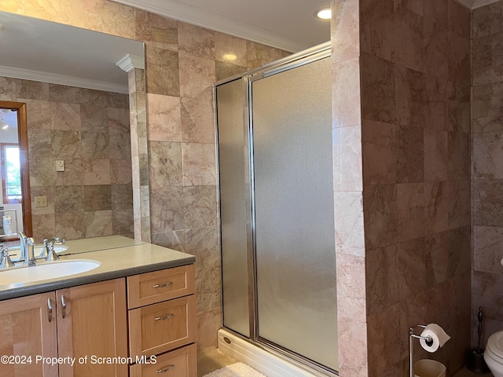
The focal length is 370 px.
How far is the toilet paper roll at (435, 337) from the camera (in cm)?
166.2
